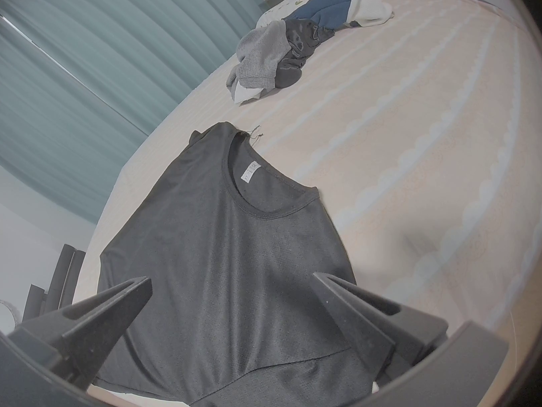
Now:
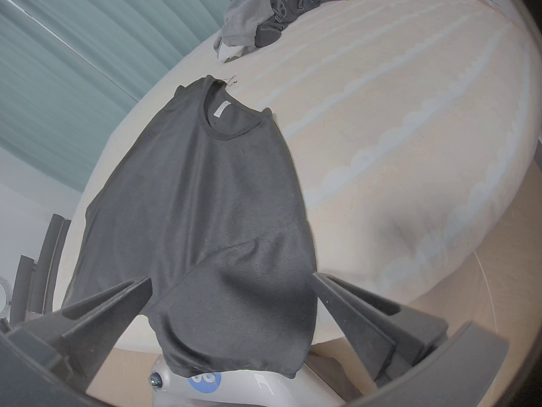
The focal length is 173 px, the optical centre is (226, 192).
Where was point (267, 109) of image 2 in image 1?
[313, 188]
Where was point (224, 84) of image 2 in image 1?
[247, 136]
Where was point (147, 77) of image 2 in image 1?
[156, 110]
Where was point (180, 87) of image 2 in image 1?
[195, 133]
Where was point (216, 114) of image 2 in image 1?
[244, 178]
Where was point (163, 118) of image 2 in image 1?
[179, 168]
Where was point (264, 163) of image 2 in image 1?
[316, 263]
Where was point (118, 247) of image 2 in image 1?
[141, 319]
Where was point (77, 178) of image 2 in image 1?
[88, 208]
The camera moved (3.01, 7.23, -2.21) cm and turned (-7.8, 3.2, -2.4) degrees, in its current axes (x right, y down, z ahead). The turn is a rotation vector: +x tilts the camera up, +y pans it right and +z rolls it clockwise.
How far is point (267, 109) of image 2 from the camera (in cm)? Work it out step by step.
Match in image 1: (313, 188)
Lens distortion: too large to triangulate
Depth by eye ≈ 18.8 cm
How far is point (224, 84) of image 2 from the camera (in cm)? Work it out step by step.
Match in image 1: (247, 136)
Lens distortion: too large to triangulate
Depth by eye ≈ 30.1 cm
